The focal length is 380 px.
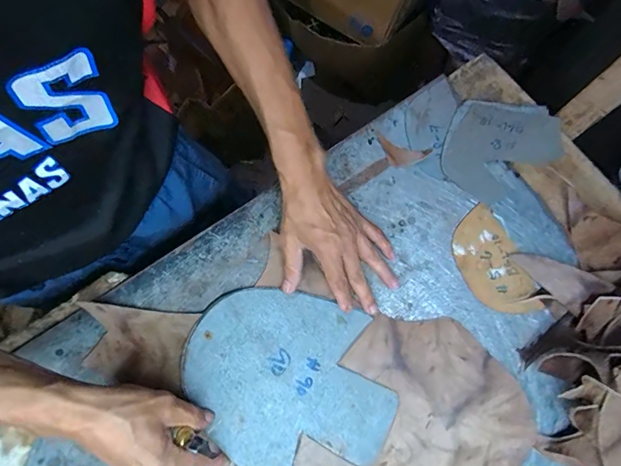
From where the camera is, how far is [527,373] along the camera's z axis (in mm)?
416

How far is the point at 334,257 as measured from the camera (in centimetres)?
39.3

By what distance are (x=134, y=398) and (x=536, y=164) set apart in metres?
0.500

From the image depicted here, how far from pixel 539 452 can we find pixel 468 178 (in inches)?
12.00

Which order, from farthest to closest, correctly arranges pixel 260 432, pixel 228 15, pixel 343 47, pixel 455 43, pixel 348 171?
pixel 343 47
pixel 455 43
pixel 348 171
pixel 260 432
pixel 228 15

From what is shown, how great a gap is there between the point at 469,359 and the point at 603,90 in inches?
12.74

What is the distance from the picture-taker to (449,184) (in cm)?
46.4

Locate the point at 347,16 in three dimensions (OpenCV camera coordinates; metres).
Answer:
(0.119, -0.695, 1.227)

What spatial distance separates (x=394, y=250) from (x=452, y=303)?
0.089 m

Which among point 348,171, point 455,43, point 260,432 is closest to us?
point 260,432

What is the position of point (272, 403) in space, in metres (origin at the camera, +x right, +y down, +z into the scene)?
(-0.040, 0.181, 0.406)

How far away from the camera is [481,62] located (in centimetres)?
50.6

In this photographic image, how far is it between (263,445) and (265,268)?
0.609 ft

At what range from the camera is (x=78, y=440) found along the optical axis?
31.4cm

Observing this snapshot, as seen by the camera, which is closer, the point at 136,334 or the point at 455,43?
the point at 136,334

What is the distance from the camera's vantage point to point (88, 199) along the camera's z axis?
374mm

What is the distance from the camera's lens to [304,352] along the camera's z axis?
16.48 inches

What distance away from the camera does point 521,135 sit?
1.528ft

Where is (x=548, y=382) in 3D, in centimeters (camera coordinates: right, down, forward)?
(25.8, 16.2, 41.4)

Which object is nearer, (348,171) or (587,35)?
(348,171)

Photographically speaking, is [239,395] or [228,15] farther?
[239,395]

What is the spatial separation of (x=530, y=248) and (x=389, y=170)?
187mm

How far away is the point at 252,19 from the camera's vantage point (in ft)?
1.169
